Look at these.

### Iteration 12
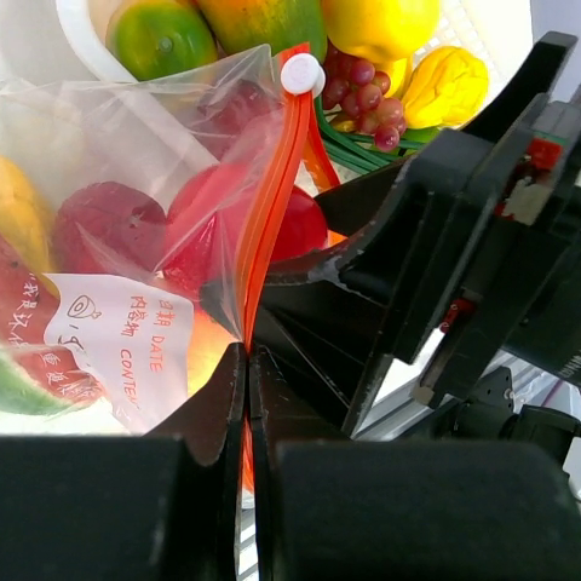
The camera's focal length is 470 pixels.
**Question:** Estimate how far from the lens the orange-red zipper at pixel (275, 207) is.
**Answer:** 15.0 cm


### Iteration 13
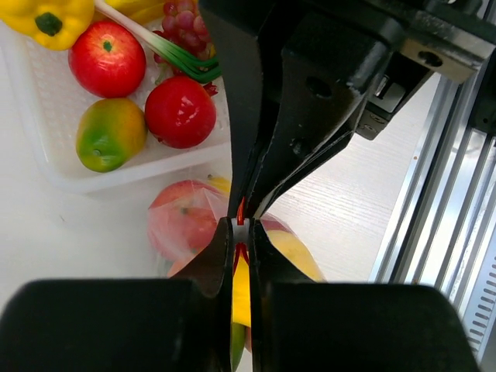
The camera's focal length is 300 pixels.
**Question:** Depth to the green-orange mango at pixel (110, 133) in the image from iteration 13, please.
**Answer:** 28.0 cm

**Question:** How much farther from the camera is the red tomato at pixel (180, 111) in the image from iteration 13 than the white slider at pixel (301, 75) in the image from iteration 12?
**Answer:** 14.0 cm

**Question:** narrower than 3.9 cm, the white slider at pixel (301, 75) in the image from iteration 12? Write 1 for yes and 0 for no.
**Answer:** 1

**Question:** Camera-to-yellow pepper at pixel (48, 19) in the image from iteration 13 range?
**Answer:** 26.7 cm

